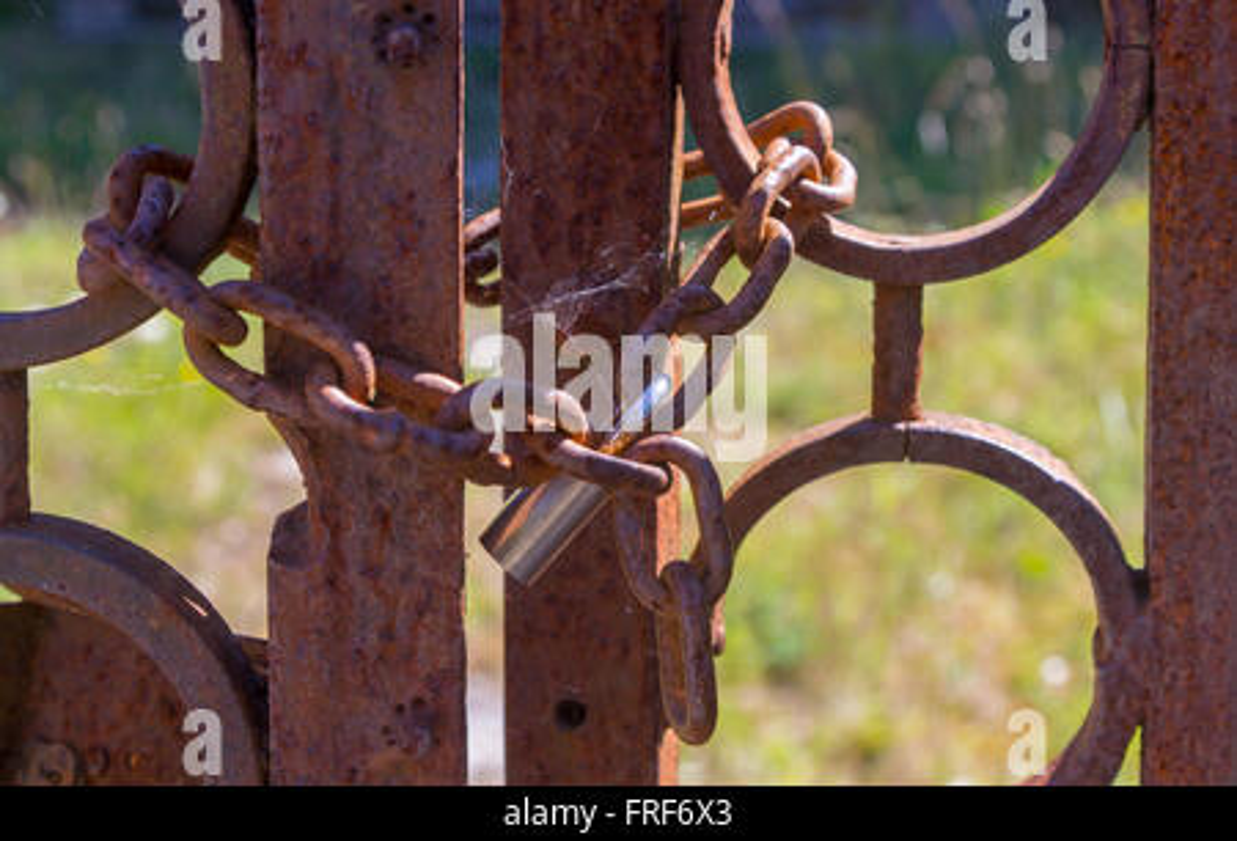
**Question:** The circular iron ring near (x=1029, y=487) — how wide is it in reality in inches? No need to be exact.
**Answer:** 7 inches.

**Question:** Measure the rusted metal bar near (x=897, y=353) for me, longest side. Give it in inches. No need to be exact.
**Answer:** 2 inches.

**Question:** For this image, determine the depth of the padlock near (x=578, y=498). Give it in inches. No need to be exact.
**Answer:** 43 inches.

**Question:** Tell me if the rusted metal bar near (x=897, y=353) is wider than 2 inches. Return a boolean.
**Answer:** False

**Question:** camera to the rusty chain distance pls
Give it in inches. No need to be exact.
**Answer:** 41 inches.

